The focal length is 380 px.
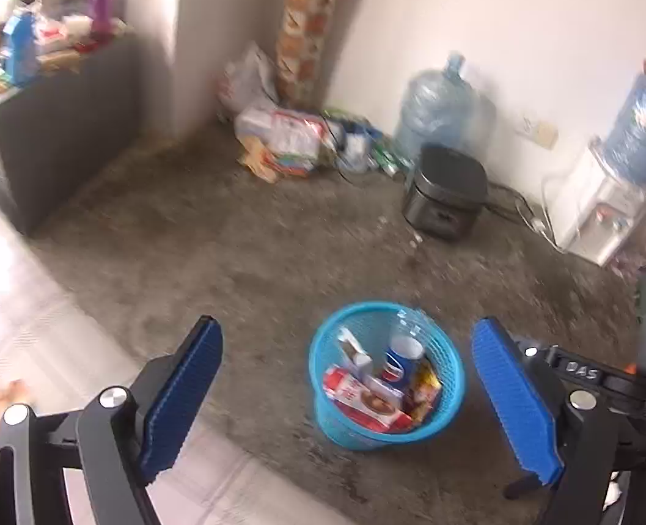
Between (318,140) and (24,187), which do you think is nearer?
(24,187)

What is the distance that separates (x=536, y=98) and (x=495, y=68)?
0.196 meters

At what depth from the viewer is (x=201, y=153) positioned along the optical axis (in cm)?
121.4

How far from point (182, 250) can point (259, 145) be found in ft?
1.594

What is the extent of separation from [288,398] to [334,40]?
4.401ft

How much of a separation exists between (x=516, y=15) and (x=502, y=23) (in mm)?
65

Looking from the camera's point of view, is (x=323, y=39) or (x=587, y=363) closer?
(x=587, y=363)

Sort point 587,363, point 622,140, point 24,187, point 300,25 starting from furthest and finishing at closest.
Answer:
point 300,25, point 622,140, point 24,187, point 587,363

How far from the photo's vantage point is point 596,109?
106.4 centimetres

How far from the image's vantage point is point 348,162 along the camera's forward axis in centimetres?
126.5

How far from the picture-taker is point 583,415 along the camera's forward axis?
0.208 feet

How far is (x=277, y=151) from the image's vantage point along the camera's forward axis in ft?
3.943

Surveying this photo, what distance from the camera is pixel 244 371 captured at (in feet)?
2.398

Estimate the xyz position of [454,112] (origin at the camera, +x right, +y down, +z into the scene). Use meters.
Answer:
(0.440, -0.500, 1.137)

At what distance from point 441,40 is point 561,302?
3.389 feet

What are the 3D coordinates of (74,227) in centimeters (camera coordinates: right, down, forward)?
(-69.5, -8.0, 88.0)

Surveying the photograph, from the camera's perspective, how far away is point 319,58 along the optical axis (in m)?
1.343

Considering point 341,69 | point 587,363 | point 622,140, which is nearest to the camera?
point 587,363

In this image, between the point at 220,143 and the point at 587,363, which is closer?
the point at 587,363

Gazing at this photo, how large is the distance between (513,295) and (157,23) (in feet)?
4.629

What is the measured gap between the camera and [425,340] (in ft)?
2.096

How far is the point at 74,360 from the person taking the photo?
222mm

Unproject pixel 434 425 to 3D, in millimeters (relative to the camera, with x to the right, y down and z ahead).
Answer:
(160, 244, 502)
